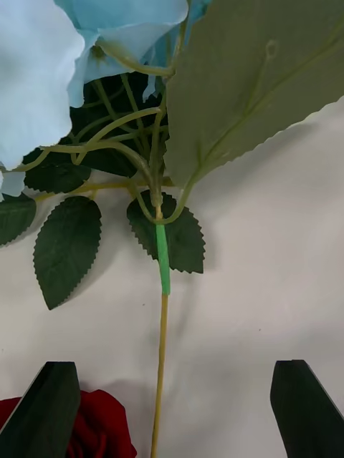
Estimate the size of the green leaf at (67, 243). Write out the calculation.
True size ≈ 5.4 cm
Opposite edges: (43, 293), (90, 199)
Size in the image = √((90 − 43)² + (293 − 199)²) = 105 px
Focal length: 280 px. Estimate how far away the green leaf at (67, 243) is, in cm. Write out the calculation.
Distance = focal length × true size / size in the image = 280 × 5.4 / 105 = 14.4 cm
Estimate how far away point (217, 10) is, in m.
0.065
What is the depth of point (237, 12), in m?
0.068
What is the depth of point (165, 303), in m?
0.126
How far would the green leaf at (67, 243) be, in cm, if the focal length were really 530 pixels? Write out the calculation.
Distance = focal length × true size / size in the image = 530 × 5.4 / 105 = 27.3 cm
